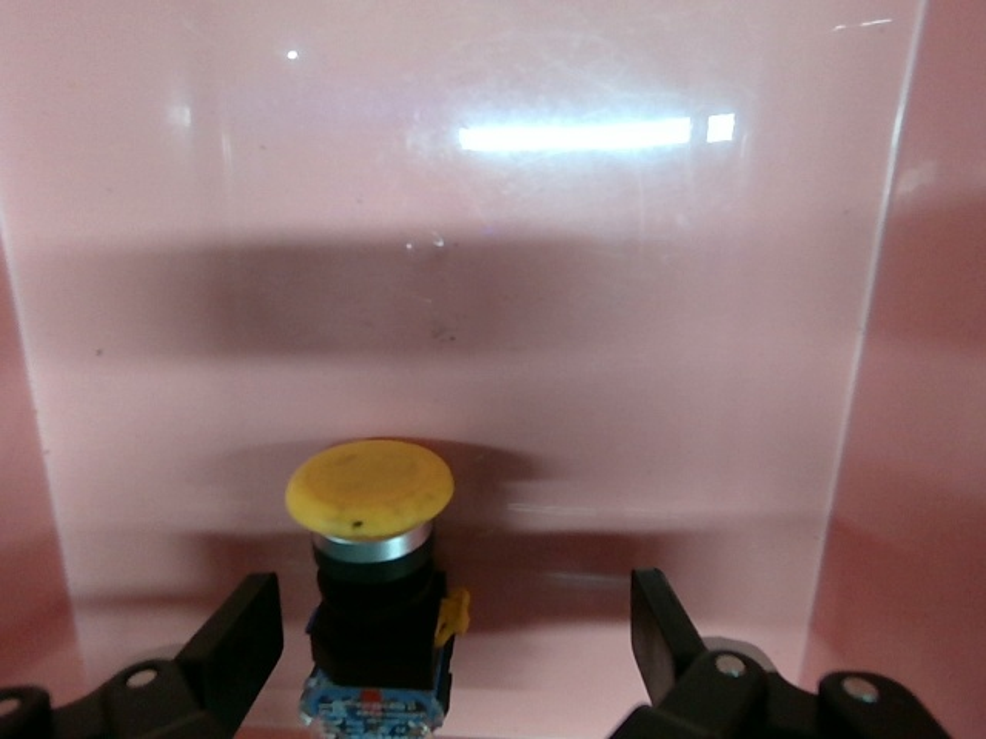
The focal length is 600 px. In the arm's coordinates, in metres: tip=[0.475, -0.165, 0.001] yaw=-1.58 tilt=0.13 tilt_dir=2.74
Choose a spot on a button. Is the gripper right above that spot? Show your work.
Button: at (370, 593)
Spot straight below the gripper: (457, 588)
Error right in the image ~ -0.018 m
Error up in the image ~ 0.011 m
Image right, in the arm's axes = (cos(yaw), sin(yaw)) = (cos(-1.58), sin(-1.58)) = (-0.009, -1.000)
Image up, in the arm's axes = (-sin(yaw), cos(yaw)) = (1.000, -0.009)
Move = error right * image right + error up * image up = -0.018 * (-0.009, -1.000) + 0.011 * (1.000, -0.009) = (0.011, 0.018) m
Goal = tip + move = (0.475, -0.165) + (0.011, 0.018) = (0.486, -0.147) m
Length of the move = sqrt(0.011**2 + 0.018**2) = 0.021 m
Lined up (within 0.02 m)? 0.021 >= 0.02, so no
